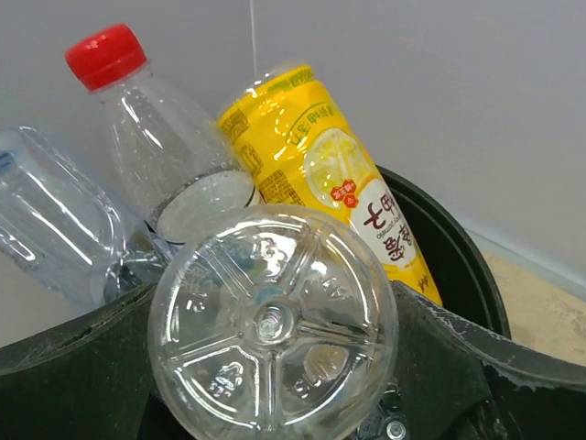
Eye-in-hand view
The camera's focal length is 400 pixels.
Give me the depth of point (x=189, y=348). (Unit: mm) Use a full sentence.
Measured from the camera, point (x=189, y=348) is 115 millimetres away.

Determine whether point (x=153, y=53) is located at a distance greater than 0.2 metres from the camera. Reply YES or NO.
YES

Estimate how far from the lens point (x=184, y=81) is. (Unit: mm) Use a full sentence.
Point (x=184, y=81) lies at roughly 450 millimetres from the camera.

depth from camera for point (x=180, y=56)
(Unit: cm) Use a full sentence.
Seen from the camera, point (x=180, y=56) lies at a depth of 42.8 centimetres.

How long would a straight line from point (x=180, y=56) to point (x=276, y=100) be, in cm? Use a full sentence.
The straight-line distance between point (x=180, y=56) and point (x=276, y=100) is 26.5 centimetres.

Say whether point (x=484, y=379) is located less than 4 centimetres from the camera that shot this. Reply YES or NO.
NO

